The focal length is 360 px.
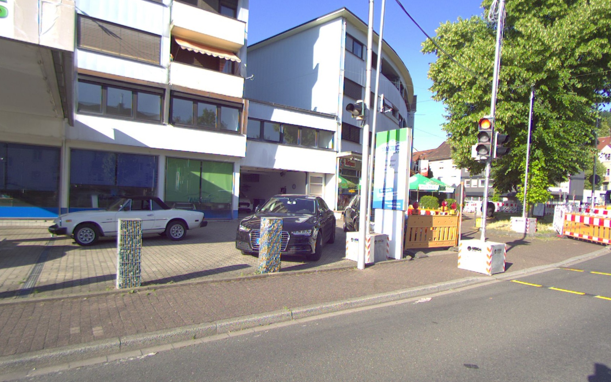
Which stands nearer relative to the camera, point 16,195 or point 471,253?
point 471,253

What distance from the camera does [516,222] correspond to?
15.3 m

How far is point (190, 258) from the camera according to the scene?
24.5 ft

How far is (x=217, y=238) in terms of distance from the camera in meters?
10.7

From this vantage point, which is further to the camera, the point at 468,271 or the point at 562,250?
the point at 562,250

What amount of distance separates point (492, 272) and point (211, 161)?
13.4 m

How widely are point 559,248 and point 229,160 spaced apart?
46.0 ft

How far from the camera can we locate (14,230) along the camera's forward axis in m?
11.0

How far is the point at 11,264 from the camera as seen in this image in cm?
649

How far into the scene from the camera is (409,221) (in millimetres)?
9797

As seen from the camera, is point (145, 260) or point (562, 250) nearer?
point (145, 260)

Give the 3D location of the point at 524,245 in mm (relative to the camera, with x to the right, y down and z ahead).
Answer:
(7194, 1736, 11892)

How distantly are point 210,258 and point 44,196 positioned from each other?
34.8 ft

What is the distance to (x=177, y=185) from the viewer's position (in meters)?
16.7

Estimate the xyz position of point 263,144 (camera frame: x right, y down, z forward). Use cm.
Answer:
(-223, -239, 1908)

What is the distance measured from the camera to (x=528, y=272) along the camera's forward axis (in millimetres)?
7949

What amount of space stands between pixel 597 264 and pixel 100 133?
16.9m

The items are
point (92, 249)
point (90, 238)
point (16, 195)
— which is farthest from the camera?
point (16, 195)

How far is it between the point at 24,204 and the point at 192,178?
654 centimetres

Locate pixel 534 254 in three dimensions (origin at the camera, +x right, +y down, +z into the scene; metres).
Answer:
(6.52, 1.75, 10.30)

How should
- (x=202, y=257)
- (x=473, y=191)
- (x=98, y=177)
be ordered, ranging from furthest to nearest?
(x=473, y=191) → (x=98, y=177) → (x=202, y=257)

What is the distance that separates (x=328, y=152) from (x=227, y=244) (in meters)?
12.8

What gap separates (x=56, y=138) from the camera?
13987 mm
